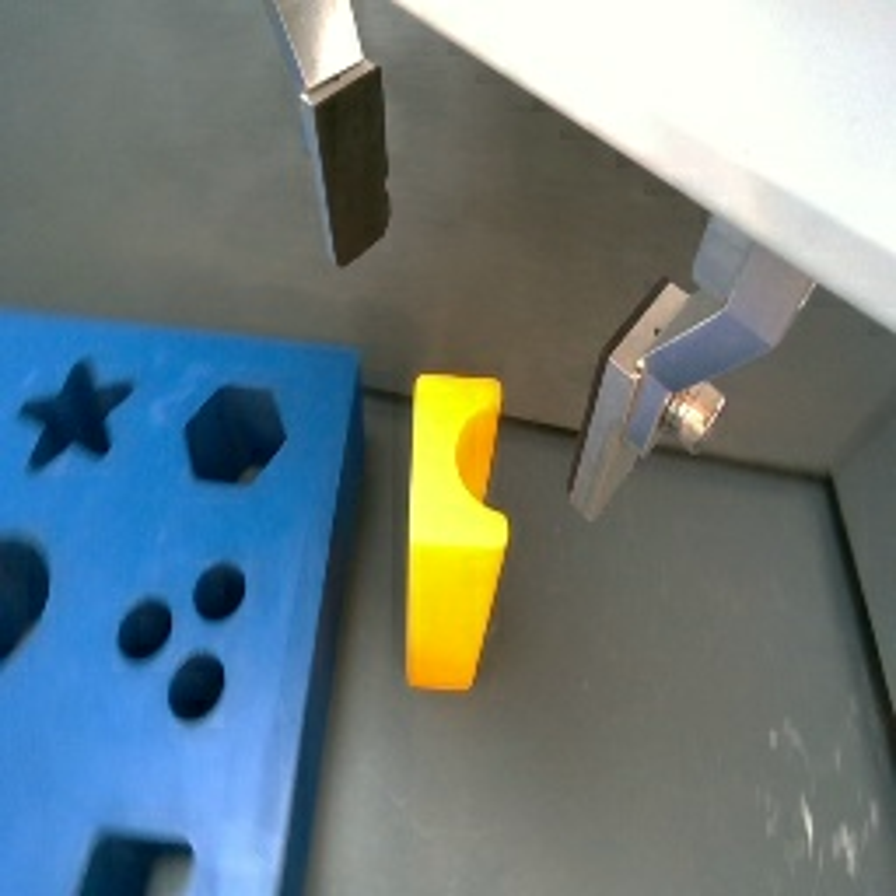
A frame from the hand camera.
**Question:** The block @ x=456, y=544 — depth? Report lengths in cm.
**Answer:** 15.7 cm

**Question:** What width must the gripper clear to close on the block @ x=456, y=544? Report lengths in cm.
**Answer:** 2.7 cm

